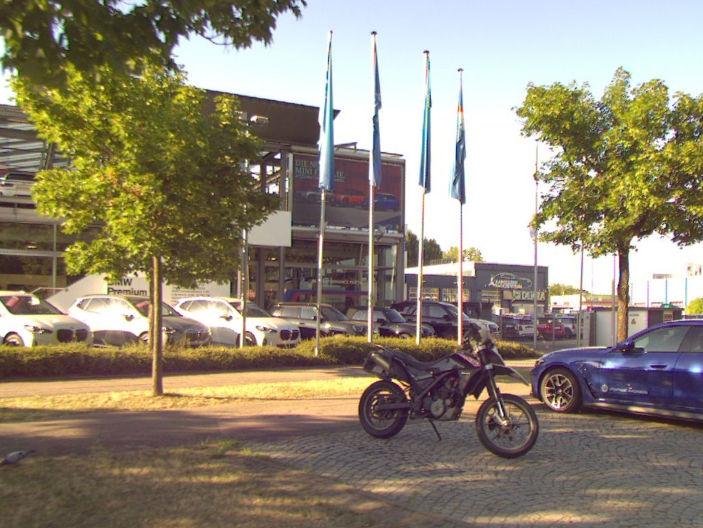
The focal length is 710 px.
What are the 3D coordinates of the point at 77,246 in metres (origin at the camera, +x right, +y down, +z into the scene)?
(-5.61, -0.34, 14.54)

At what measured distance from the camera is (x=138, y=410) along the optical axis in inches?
365

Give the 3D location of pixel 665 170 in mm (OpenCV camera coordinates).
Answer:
(8598, -2447, 19620)

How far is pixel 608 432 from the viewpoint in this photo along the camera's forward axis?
865 cm

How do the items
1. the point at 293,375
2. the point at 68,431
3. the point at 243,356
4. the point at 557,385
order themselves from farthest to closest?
the point at 243,356, the point at 293,375, the point at 557,385, the point at 68,431

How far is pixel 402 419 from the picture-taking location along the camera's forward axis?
781 centimetres

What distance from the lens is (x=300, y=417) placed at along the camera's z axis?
9.18m

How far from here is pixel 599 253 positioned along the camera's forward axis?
2045 cm

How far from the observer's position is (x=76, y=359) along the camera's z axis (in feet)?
43.6

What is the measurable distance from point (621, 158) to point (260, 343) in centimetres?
1060

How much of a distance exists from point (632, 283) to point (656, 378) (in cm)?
1098

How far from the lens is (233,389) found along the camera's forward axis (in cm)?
1171

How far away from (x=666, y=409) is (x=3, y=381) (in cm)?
1050

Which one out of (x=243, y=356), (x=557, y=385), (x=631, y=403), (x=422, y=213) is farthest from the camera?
(x=422, y=213)

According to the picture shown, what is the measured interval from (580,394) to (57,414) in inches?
289

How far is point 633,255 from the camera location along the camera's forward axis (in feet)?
66.3

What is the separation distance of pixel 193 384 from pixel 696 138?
1296 centimetres

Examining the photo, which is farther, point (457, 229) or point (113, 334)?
point (457, 229)

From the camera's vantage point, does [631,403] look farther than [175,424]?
Yes

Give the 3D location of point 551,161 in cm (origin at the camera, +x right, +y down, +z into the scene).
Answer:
(567, -277, 2034)

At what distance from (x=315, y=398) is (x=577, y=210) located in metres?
12.3

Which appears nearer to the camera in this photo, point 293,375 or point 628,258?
point 293,375

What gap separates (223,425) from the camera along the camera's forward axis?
331 inches
